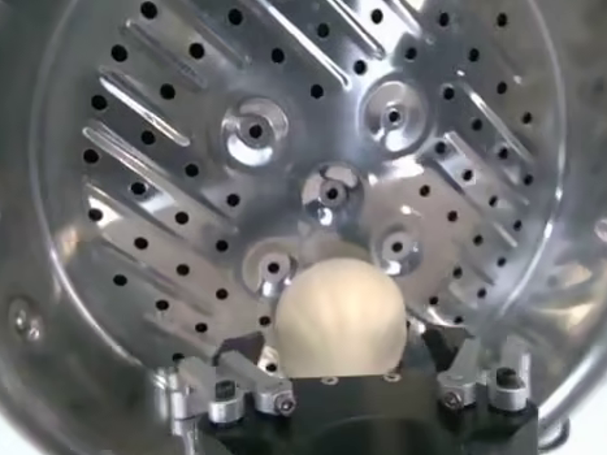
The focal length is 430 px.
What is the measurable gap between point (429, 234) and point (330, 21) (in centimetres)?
12.8

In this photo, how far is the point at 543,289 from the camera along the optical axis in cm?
25.1

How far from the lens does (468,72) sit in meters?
0.224

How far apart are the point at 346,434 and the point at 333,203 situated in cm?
13.0

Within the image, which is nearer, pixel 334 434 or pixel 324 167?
pixel 334 434

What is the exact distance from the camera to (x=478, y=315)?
0.274 m

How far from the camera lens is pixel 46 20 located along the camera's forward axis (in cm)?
17.5

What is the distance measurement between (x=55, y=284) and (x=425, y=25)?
0.222 metres

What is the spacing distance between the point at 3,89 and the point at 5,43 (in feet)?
0.055

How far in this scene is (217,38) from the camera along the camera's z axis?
7.83 inches

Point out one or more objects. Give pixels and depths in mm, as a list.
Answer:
- baozi [339, 317]: 220 mm

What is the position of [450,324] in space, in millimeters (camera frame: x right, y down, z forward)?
(95, 63, 272)

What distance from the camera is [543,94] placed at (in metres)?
0.231

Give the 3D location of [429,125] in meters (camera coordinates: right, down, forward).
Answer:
(0.068, -0.055, 0.230)

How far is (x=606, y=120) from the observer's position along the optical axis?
21.2 cm

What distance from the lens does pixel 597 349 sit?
20.7 centimetres

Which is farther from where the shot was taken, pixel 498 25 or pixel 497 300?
pixel 497 300

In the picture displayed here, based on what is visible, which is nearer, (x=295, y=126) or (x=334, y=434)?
(x=334, y=434)
